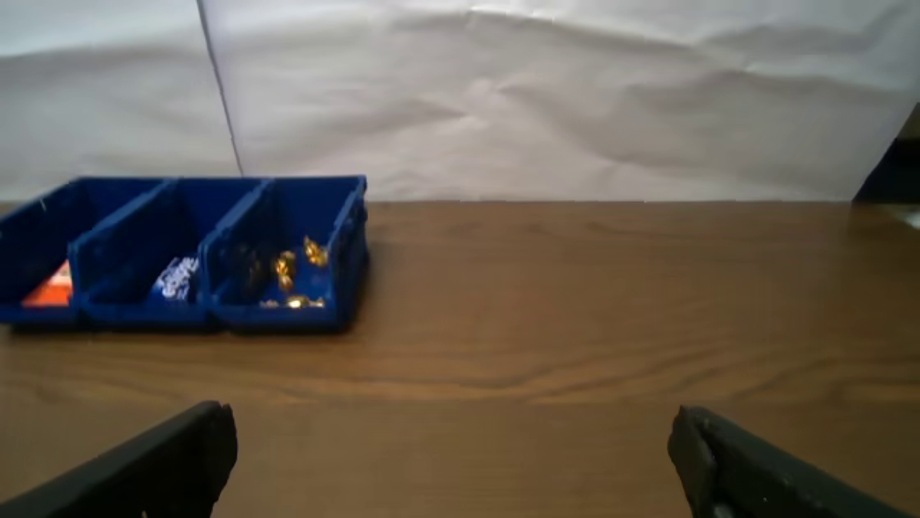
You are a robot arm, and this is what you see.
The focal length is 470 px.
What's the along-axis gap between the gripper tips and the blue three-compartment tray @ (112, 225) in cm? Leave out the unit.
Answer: 26.8
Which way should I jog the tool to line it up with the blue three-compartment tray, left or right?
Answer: left
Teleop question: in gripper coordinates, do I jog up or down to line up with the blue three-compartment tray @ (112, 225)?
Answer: down
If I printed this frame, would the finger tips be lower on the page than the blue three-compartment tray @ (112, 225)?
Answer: yes
